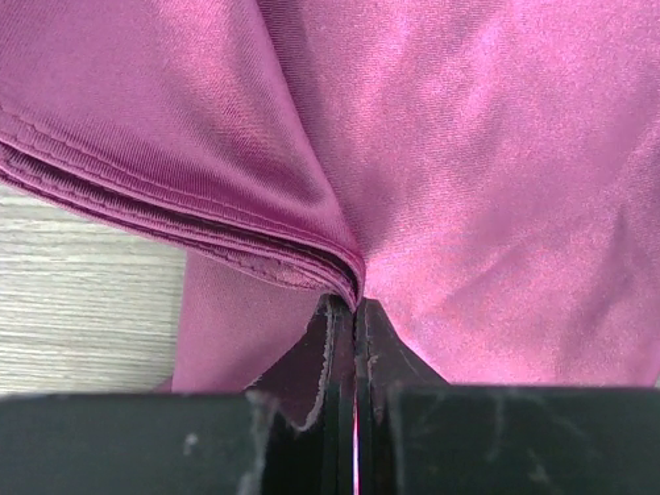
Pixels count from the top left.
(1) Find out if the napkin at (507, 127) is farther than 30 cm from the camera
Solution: no
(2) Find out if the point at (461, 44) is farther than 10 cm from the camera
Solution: yes
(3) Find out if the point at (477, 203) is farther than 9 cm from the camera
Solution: yes
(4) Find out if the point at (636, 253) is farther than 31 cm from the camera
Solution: no
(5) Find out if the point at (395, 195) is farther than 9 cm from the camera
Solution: yes
